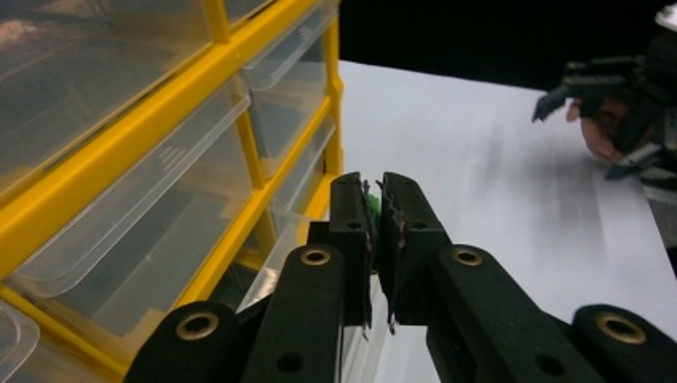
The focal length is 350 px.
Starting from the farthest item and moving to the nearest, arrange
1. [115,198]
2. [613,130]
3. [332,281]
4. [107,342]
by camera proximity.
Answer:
[613,130], [107,342], [115,198], [332,281]

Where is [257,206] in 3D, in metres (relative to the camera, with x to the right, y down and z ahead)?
(-0.051, 0.009, 0.219)

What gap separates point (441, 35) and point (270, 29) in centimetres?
56.0

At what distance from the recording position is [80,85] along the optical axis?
104mm

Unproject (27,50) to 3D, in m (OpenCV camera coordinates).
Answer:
(-0.083, -0.038, 0.092)

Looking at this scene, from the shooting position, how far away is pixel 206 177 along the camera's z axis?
0.172 m

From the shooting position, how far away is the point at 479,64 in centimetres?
66.0

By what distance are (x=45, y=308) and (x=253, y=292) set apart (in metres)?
0.101

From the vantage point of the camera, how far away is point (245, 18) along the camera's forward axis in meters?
0.163

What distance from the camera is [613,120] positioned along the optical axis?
0.364 metres

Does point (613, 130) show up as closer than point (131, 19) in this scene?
No

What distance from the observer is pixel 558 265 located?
32.2 centimetres

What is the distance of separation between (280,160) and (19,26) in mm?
154

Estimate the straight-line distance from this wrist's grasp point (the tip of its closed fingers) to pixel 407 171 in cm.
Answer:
30.5

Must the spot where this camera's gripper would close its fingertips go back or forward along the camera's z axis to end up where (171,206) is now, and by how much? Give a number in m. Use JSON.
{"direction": "forward", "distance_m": 0.039}

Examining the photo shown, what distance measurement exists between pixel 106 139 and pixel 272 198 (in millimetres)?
133

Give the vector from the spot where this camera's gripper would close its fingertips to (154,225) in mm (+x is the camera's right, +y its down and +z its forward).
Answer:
(-87, 7, 32)

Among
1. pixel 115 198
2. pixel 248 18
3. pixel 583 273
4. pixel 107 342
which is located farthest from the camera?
pixel 583 273

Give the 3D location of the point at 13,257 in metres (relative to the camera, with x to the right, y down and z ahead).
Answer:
(-0.086, 0.017, 0.091)

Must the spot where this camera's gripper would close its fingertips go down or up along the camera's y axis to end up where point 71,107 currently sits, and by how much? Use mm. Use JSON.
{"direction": "up", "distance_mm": 33}

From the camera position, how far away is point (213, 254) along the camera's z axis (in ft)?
0.632

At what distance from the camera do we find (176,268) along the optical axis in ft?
0.542

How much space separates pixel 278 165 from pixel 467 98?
38.4 cm

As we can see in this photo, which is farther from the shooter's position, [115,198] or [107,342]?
[107,342]

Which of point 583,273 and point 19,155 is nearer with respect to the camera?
point 19,155

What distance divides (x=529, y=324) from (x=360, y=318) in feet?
0.121

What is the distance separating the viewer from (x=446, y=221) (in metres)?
0.358
